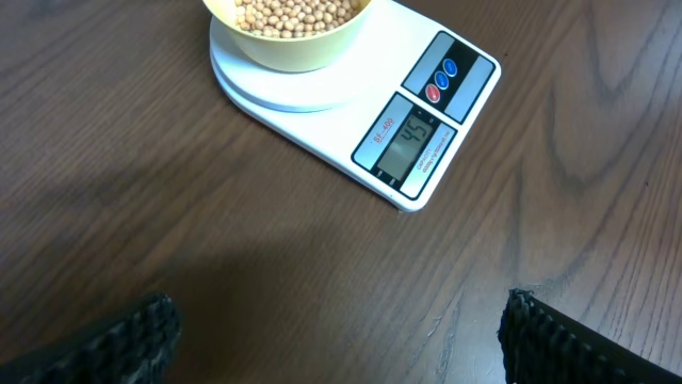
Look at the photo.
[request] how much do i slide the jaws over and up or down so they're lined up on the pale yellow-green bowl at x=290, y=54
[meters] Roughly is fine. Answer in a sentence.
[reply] The horizontal and vertical correction to target the pale yellow-green bowl is 0.03 meters left and 0.05 meters up.
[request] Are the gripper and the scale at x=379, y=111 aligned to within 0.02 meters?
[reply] no
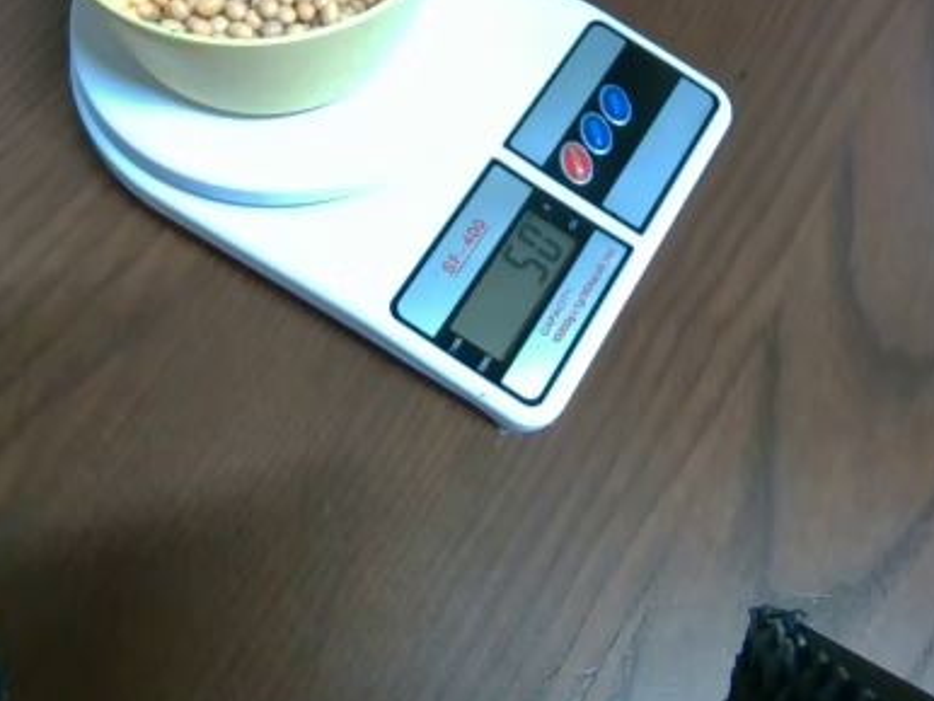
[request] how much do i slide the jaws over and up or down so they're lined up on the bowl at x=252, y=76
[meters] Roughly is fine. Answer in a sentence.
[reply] The horizontal and vertical correction to target the bowl is 0.03 meters left and 0.05 meters up.
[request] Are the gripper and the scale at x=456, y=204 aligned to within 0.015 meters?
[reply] no
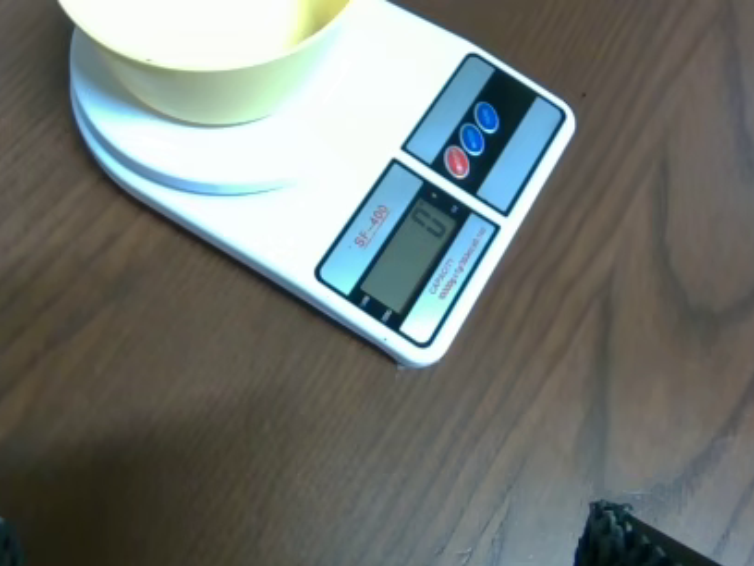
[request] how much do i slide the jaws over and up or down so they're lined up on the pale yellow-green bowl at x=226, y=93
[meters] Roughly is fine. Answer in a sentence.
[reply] The horizontal and vertical correction to target the pale yellow-green bowl is 0.03 meters left and 0.05 meters up.
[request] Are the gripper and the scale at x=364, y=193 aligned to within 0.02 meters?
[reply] no
